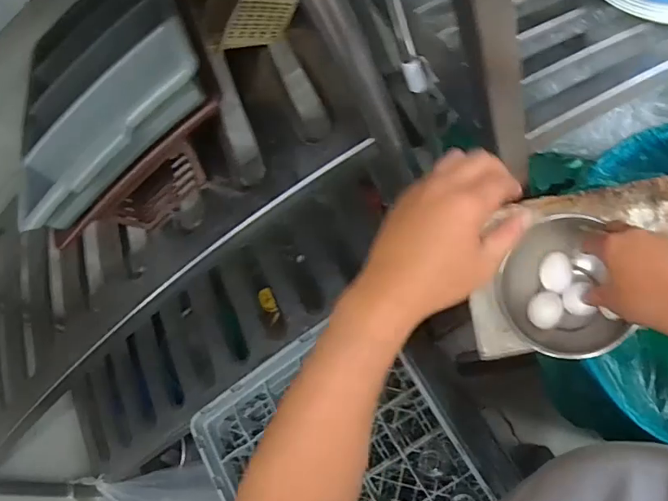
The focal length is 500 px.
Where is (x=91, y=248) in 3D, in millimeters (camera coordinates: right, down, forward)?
(-419, -13, 779)

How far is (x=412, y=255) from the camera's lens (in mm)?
362

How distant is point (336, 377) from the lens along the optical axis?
0.359 metres

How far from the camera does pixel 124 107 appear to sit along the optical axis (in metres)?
0.496

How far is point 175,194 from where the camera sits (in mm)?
724

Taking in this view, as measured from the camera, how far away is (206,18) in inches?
28.67

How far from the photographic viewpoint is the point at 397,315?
14.26 inches

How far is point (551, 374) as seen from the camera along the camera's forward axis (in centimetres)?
68.3

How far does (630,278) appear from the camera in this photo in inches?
15.66

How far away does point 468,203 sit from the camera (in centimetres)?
35.6

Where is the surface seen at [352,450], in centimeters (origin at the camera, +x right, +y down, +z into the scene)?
(0.9, 15.1, 36.5)
